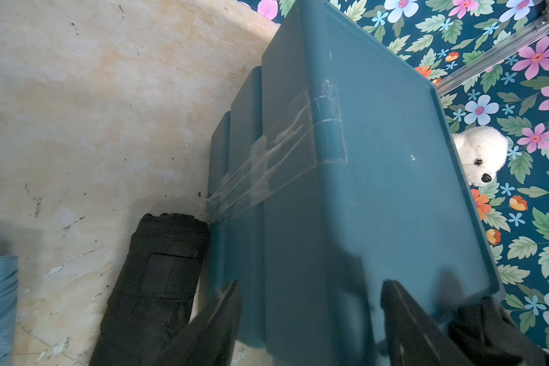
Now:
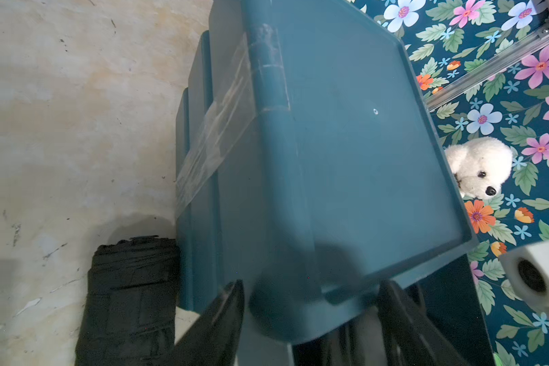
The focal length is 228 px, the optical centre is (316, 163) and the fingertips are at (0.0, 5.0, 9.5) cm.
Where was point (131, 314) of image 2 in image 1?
[161, 279]
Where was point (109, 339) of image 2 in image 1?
[139, 298]
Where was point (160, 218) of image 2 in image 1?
[171, 197]
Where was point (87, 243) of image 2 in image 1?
[103, 217]
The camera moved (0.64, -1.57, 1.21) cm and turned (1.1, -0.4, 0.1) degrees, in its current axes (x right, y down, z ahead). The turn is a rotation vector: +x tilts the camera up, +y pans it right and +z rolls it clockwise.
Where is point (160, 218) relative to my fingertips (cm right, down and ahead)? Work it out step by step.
Same point in image 1: (171, 197)
Lens distortion: small
With the camera's turn undone = (171, 197) rotated by (-1.1, 0.4, -0.1) degrees = (173, 202)
Parallax in y = 202 - 218 = -16 px
Pixels from centre = 202 - 163 = 39 px
Depth = (focal length * move down - pixels from centre * move ahead) / parallax = (228 * (-1.57) - 39 * 1.21) / (-16) = (-357.96 - 47.19) / (-16) = -405.15 / (-16) = 25.3 cm
Right of the camera ≈ -17.2 cm
Down from the camera ≈ 5.7 cm
Offset = (right, down, depth) - fingertips = (-17.2, 5.7, 25.3) - (0.0, 5.0, 9.5) = (-17.2, 0.7, 15.8) cm
Would the fingertips close on that exact spot? no
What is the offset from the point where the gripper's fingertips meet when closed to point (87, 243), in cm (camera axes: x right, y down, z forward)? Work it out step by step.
Same point in image 1: (103, 217)
Lens distortion: small
With the camera's turn undone = (103, 217) rotated by (-1.1, 0.4, -0.1) degrees = (105, 222)
Parallax in y = 222 - 243 = -21 px
Pixels from centre = 222 - 163 = 59 px
Depth = (focal length * move down - pixels from centre * move ahead) / parallax = (228 * (-1.57) - 59 * 1.21) / (-21) = (-357.96 - 71.39) / (-21) = -429.35 / (-21) = 20.4 cm
Right of the camera ≈ -20.6 cm
Down from the camera ≈ 6.7 cm
Offset = (right, down, depth) - fingertips = (-20.6, 6.7, 20.4) - (0.0, 5.0, 9.5) = (-20.6, 1.7, 10.9) cm
Would the fingertips close on that exact spot? no
